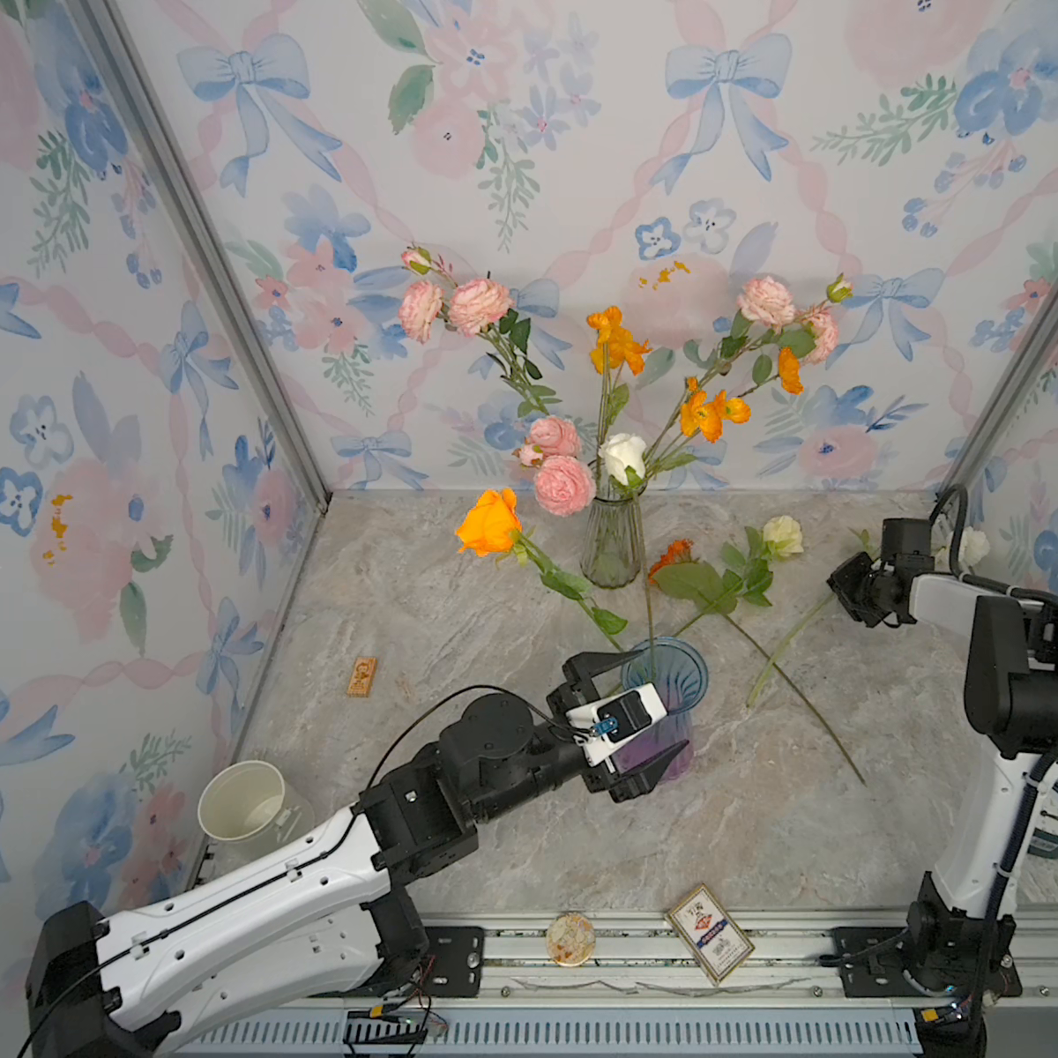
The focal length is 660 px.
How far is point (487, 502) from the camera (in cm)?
63.2
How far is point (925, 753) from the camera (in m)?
0.925
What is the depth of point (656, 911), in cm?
80.2
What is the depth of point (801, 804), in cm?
87.9
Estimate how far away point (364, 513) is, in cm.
121.5
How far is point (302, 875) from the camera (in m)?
0.479
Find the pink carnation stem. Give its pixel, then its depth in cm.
(562, 486), 77.6 cm
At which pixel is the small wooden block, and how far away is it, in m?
(364, 677), 0.979 m
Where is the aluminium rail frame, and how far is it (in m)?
(810, 984), 0.746 m
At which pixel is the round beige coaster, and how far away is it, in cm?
(570, 938), 77.5 cm
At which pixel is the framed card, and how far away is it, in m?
(706, 927), 0.768 m
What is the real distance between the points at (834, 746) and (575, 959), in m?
0.444
